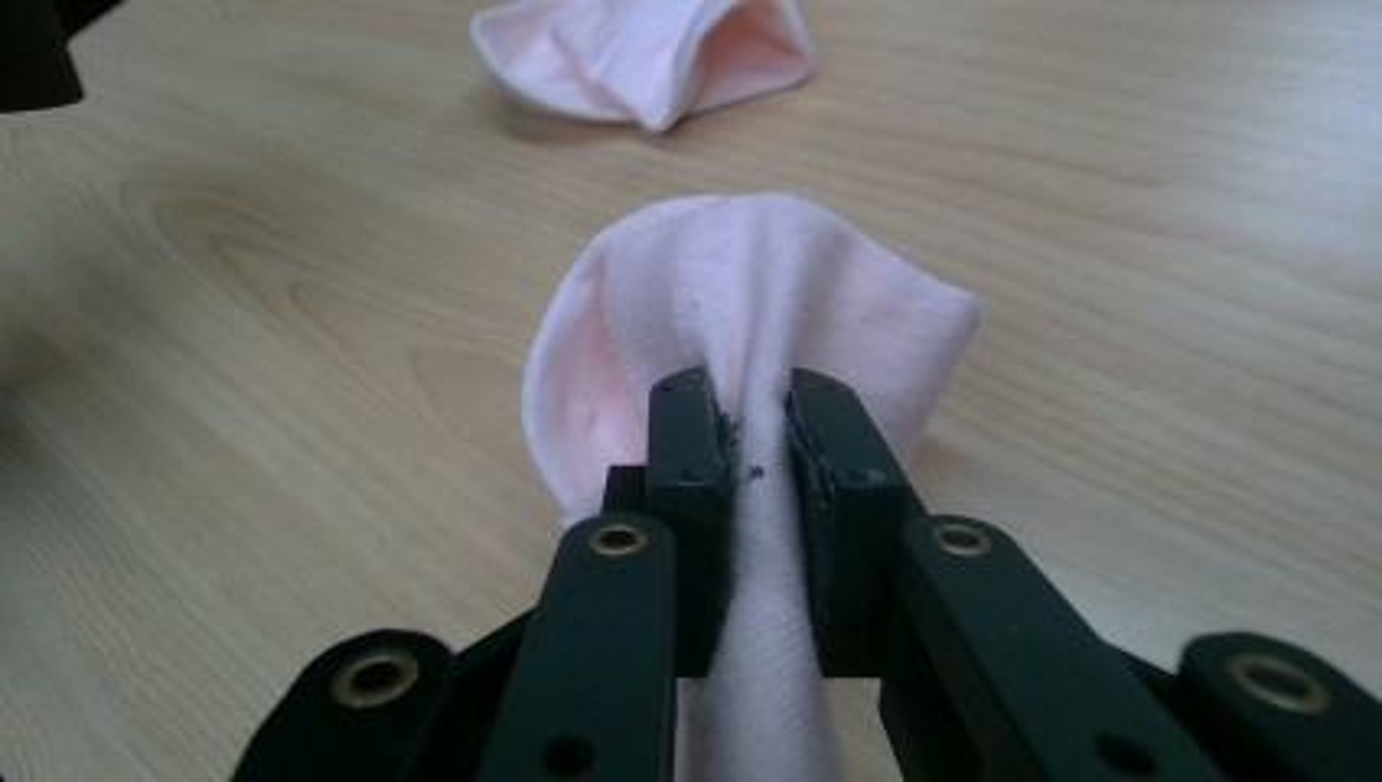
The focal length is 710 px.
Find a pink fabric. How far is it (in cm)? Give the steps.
Position in the image: (617, 60)
Edges: (490, 65), (809, 65)
Apparent size = 809 - 490 = 319 px
Actual size ≈ 10.0 cm
Distance from the camera = focal length * actual size / apparent size = 710 * 10.0 / 319 = 22.3 cm
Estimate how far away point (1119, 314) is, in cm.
15.6
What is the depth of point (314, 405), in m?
0.191
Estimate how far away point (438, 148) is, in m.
0.239
